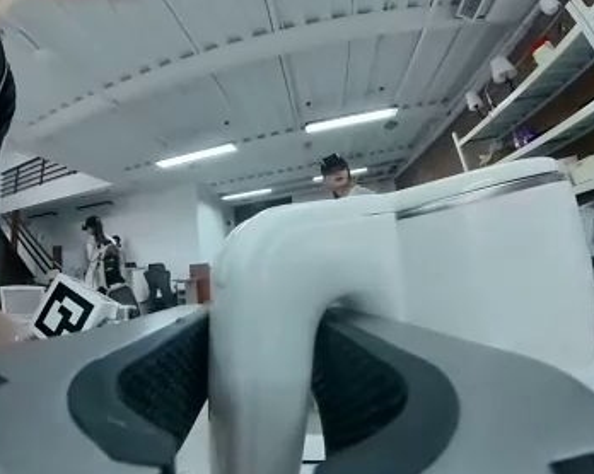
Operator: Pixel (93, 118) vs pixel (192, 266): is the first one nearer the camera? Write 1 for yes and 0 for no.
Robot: 1
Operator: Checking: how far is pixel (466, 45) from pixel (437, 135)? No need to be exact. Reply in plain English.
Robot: Around 215cm.
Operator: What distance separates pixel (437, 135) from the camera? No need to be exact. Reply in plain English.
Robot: Roughly 435cm.
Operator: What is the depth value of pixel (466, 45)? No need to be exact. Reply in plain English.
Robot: About 231cm from the camera.
